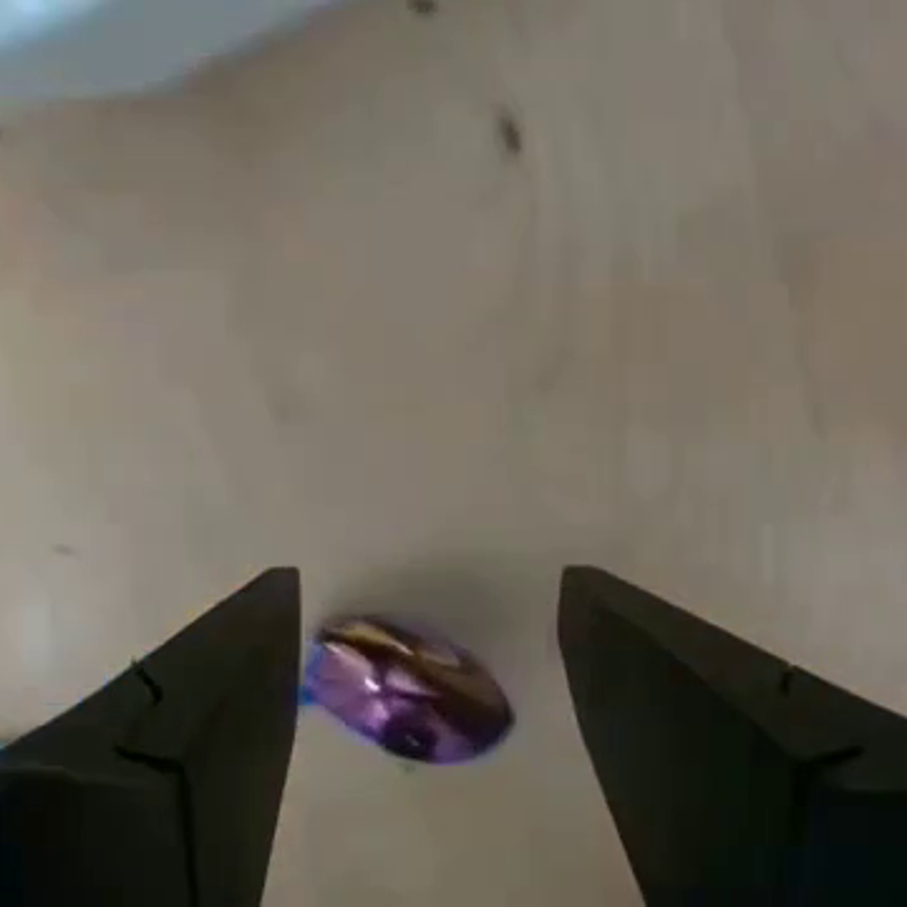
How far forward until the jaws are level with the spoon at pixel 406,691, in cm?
About 3.8 centimeters along the axis.
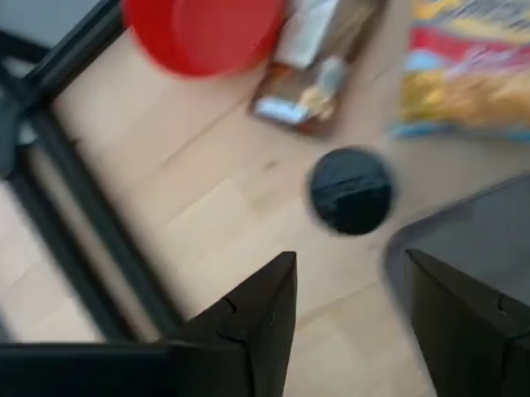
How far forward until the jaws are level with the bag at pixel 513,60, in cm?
About 11.4 centimeters along the axis.
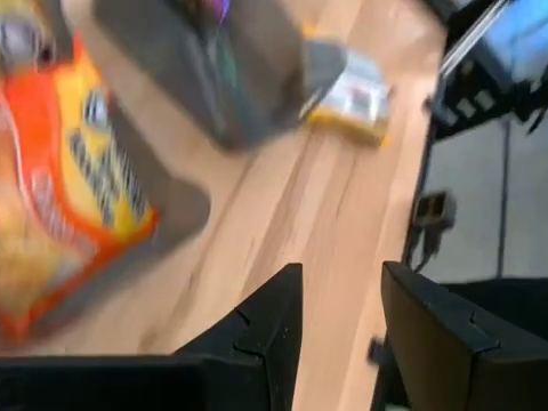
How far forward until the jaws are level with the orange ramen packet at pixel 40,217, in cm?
About 7.0 centimeters along the axis.
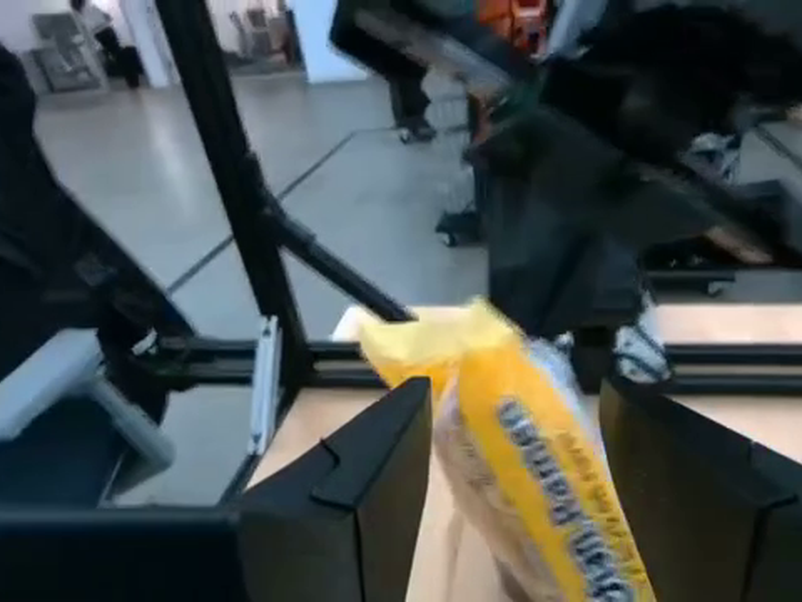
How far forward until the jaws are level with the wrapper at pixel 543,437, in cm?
About 3.0 centimeters along the axis.
